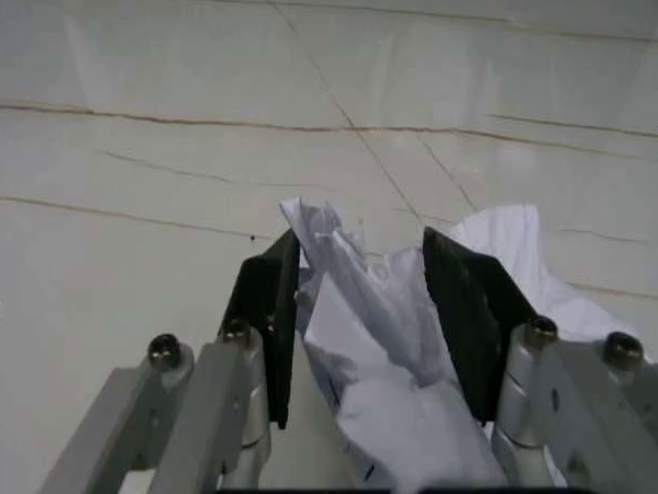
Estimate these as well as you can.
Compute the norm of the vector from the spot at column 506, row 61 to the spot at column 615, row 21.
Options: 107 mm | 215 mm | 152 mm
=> 215 mm
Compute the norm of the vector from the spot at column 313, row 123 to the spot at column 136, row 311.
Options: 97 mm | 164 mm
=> 164 mm
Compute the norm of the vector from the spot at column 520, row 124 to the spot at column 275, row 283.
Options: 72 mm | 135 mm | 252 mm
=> 252 mm
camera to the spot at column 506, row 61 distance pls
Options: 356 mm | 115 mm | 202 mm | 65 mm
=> 356 mm
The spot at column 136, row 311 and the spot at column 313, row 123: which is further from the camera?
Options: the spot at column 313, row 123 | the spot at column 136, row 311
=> the spot at column 313, row 123
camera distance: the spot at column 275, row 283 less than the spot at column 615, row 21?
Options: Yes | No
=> Yes
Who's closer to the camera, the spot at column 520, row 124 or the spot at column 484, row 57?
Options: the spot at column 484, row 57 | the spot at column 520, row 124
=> the spot at column 520, row 124
